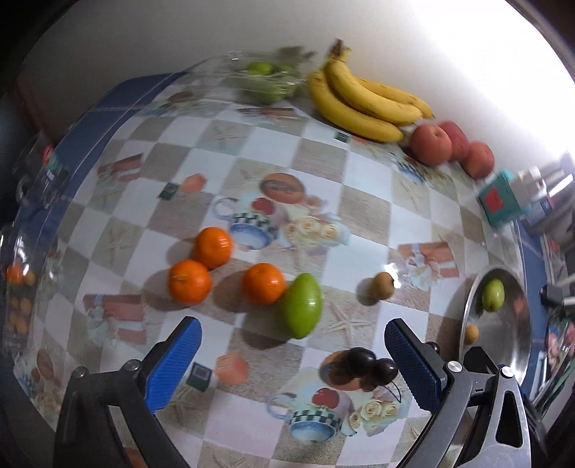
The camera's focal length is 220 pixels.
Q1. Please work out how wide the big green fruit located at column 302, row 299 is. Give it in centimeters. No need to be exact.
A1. About 3 cm.

